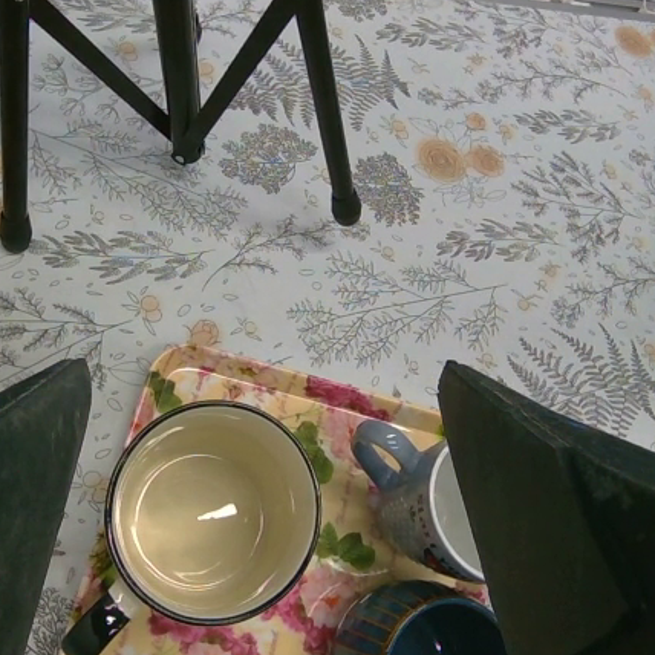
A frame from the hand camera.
To bring the tool in line with the light blue mug @ (424, 521), nudge it right.
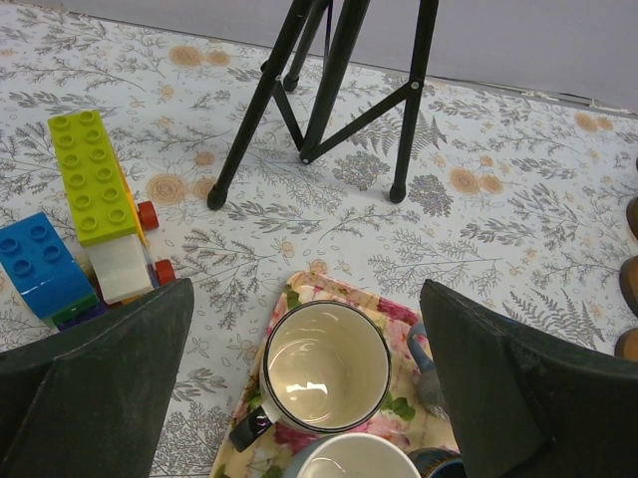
To bring the tool in line with the tray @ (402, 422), nudge it right.
